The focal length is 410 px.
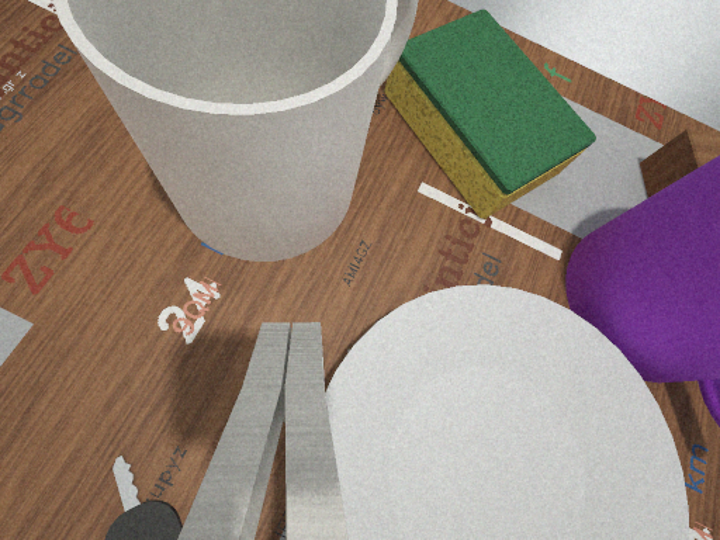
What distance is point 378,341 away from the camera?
0.559ft

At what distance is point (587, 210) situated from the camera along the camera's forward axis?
227 mm

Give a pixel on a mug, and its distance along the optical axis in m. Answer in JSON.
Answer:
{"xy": [246, 152], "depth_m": 0.110}

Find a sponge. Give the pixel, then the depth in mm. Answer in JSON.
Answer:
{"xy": [485, 111], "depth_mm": 196}

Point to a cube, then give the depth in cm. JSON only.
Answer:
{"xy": [678, 159], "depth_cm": 21.6}

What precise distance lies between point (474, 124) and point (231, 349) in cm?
15.1

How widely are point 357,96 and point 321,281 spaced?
0.322 feet

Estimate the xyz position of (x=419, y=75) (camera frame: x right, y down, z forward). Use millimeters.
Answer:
(29, -94, 198)

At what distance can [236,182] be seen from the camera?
124 millimetres

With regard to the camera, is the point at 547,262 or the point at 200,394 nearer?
the point at 200,394

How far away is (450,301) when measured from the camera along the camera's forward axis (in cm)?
18.0

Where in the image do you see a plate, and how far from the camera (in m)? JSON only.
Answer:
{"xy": [499, 428], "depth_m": 0.179}

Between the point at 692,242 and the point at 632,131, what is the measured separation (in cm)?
14.0

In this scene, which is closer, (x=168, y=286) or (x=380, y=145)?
(x=168, y=286)

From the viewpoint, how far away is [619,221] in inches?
7.44

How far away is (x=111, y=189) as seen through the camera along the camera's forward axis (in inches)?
7.61

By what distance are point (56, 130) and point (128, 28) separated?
3.72 inches

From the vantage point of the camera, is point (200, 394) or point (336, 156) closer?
point (336, 156)

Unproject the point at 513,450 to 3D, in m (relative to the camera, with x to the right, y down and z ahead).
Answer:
(0.066, 0.078, 0.177)

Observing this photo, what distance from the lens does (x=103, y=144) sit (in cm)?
20.0

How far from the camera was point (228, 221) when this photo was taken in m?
0.152

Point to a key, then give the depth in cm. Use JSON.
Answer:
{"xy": [141, 512], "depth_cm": 15.3}
